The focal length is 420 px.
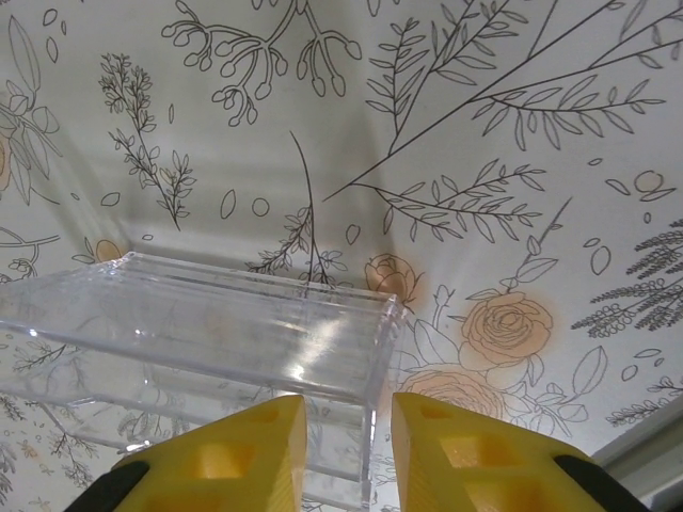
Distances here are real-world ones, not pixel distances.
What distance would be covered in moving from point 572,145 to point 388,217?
51 mm

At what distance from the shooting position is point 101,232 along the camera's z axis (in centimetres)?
15.2

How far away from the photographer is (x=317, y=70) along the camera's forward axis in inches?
4.30

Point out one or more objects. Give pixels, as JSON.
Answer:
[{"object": "clear plastic box", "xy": [213, 320]}]

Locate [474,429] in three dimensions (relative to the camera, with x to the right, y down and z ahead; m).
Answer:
(0.022, 0.030, 0.072)

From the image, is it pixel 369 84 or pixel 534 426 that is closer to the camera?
pixel 369 84

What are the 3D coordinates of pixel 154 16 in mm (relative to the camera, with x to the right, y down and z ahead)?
(-52, -65, 112)

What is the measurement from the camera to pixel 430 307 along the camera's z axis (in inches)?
5.31

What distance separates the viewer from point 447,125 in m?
0.108

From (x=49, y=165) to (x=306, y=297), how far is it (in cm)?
10.1

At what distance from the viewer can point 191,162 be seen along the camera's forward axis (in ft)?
0.428

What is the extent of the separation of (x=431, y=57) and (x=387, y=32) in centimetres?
1.2

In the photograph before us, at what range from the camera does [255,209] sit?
0.437 feet

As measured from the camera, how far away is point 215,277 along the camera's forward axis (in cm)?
14.9

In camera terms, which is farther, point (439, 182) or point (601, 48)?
point (439, 182)

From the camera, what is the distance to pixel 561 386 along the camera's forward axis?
0.137 m

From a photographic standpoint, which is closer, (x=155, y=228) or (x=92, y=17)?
(x=92, y=17)

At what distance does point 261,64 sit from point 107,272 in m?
0.097
